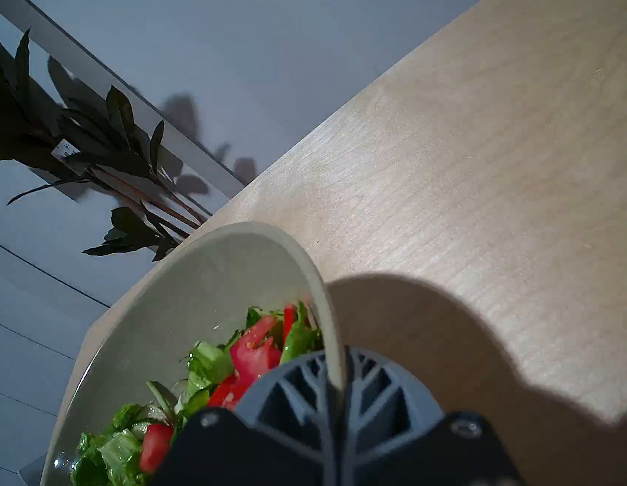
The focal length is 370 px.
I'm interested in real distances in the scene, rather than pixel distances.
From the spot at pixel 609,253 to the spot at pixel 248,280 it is 16.9 centimetres.
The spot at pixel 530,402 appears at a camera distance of 13.1 centimetres.
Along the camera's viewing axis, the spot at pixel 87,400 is 20.5 centimetres out.
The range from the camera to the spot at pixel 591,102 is 18.2 centimetres.
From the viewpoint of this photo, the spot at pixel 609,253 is 13.8 centimetres away.
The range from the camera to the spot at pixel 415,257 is 21.4 centimetres.
